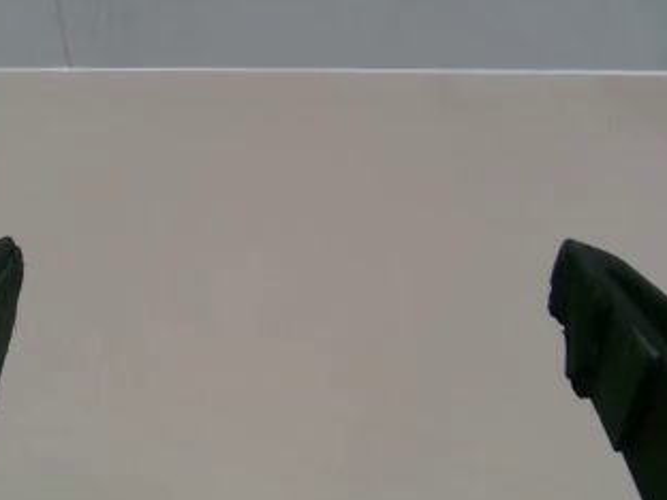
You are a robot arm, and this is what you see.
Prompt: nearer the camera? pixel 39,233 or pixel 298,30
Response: pixel 39,233

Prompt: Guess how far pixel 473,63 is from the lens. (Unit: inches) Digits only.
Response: 29.6

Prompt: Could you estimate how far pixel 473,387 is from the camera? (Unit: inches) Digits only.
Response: 15.8

